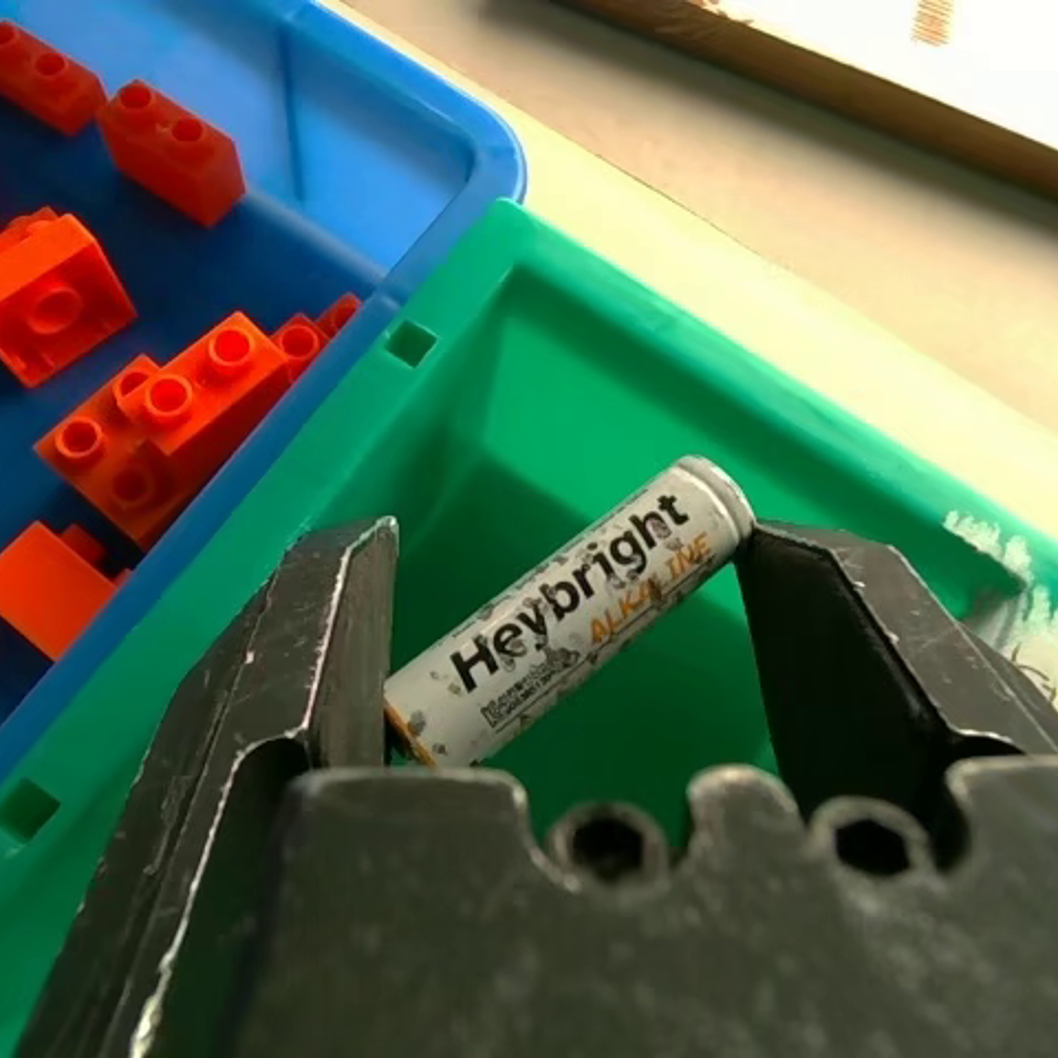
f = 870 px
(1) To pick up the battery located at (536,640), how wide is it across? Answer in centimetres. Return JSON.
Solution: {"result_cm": 1.4}
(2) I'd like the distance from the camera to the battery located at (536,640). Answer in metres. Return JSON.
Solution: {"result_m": 0.102}
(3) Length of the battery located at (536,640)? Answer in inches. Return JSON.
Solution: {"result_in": 2.0}
